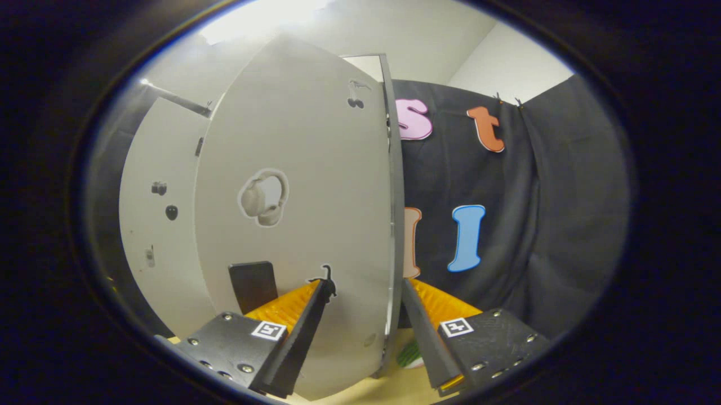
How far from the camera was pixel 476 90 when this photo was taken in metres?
1.139

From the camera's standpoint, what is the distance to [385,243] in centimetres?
23.3

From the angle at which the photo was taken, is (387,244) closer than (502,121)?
Yes

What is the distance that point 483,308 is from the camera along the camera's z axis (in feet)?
2.000

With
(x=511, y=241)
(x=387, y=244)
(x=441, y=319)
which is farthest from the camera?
(x=511, y=241)

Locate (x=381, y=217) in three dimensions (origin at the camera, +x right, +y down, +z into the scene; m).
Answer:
(0.026, 0.016, 0.237)

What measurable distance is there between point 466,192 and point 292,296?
0.703 meters

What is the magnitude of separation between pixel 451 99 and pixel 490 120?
23.0 cm

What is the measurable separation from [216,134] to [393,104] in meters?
0.271

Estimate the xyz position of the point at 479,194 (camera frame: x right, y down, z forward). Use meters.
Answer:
(0.476, -0.056, 0.617)

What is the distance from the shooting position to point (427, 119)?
638 mm

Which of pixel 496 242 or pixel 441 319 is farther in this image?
pixel 496 242

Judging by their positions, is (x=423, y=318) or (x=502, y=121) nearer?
(x=423, y=318)

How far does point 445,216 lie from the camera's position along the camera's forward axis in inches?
24.68

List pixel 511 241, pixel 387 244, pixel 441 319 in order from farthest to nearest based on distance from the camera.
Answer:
pixel 511 241 → pixel 387 244 → pixel 441 319

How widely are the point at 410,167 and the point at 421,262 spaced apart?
41.0 centimetres

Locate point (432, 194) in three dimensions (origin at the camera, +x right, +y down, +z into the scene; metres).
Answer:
(0.264, -0.052, 0.630)

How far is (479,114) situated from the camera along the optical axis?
2.053ft

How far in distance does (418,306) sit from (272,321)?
0.086 m

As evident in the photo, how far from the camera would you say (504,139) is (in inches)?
23.84

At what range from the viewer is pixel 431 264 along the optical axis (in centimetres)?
63.3

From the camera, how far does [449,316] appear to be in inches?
2.94

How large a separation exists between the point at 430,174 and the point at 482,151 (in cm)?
29.6
